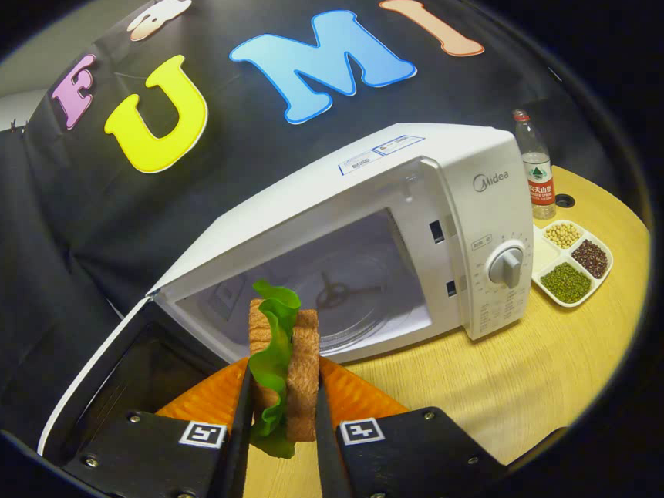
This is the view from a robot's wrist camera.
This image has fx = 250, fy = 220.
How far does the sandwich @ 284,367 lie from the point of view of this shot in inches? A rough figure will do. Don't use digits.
Four inches
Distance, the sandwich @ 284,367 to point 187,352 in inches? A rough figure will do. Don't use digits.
Eight inches
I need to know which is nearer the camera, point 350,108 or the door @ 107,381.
The door @ 107,381
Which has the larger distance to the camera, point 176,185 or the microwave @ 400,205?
Point 176,185
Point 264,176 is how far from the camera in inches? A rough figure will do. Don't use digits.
Nineteen inches
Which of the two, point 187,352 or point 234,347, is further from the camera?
Point 234,347
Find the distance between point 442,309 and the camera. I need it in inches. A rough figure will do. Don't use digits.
Nine inches
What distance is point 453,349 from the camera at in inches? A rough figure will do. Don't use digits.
Ten inches
